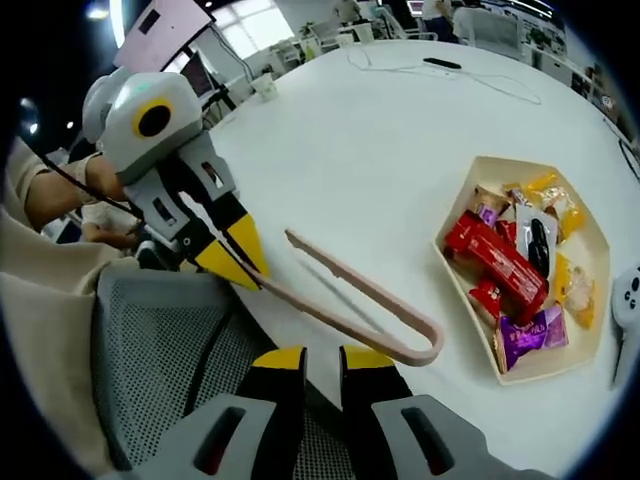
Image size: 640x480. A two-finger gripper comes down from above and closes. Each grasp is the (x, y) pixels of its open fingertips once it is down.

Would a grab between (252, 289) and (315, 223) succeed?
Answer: No

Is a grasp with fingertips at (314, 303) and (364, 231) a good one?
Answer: No

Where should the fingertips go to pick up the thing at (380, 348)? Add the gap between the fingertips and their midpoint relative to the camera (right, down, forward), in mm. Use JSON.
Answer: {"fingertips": [[311, 334], [366, 264]], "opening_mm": 63, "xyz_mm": [11, 36, 141]}

